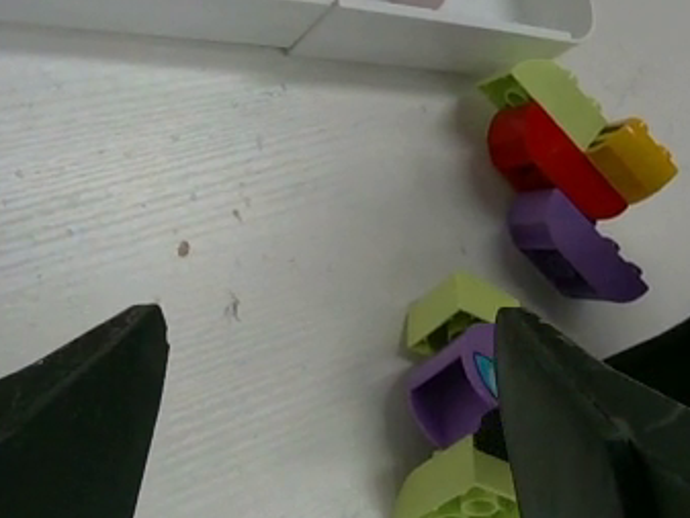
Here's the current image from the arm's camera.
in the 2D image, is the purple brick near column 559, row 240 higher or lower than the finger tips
Higher.
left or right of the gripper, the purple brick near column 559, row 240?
Right.
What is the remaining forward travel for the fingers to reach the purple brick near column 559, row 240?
0.127 meters.
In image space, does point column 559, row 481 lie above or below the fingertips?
Below.
